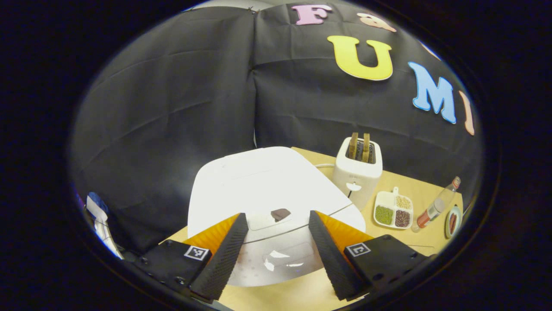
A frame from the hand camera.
**Question:** farther from camera: the surface at x=275, y=97 or the white toaster @ x=357, y=170?
**Answer:** the surface at x=275, y=97

**Question:** Who is nearer to the camera, the surface at x=391, y=153 or the surface at x=280, y=129?
**Answer:** the surface at x=391, y=153

**Question:** The surface at x=242, y=232 — depth?
**Answer:** about 124 mm

**Question:** Please identify which of the surface at x=358, y=201 and the surface at x=169, y=218 is nearest the camera.
**Answer:** the surface at x=358, y=201

**Question:** The surface at x=322, y=61 is less than 240 mm from camera, true? True or false?
**Answer:** false

**Question:** In three-dimensional space, how far apart are the surface at x=275, y=97 and the white toaster @ x=357, y=170?
**Answer:** about 551 mm

**Question:** How far from the surface at x=358, y=201 is the surface at x=280, y=129?
**Answer:** about 539 mm

**Question:** The surface at x=169, y=218 and the surface at x=322, y=61: distance?
**Answer:** about 1132 mm

